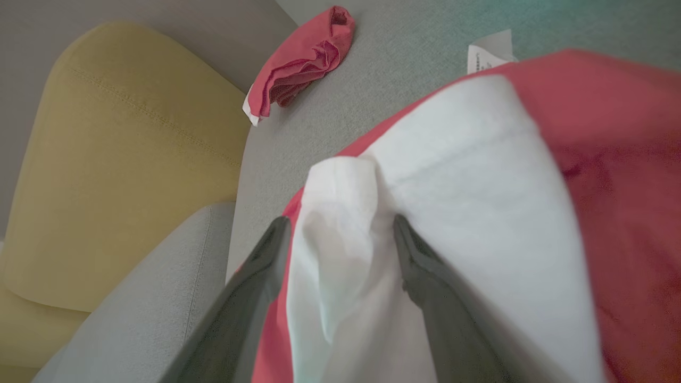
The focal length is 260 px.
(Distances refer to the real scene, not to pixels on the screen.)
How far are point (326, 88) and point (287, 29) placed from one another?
532 millimetres

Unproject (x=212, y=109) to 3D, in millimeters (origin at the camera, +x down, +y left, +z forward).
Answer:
(-204, 279, 561)

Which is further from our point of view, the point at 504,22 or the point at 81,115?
the point at 81,115

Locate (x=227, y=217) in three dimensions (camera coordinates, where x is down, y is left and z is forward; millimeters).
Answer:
(29, 230, 528)

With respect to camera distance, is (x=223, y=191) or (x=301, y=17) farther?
(x=301, y=17)

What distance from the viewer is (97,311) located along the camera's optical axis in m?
0.784

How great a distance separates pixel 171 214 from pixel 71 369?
52.0cm

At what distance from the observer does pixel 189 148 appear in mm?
516

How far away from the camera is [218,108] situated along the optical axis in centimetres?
57.8

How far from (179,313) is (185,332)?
0.044 metres

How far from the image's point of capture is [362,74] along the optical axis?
0.251 m

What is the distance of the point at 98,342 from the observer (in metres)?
0.546

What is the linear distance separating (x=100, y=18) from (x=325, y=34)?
644 mm

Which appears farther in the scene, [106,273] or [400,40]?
[106,273]

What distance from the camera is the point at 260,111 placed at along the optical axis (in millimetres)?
314

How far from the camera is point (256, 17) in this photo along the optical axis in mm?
616

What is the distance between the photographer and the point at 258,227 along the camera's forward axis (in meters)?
0.259
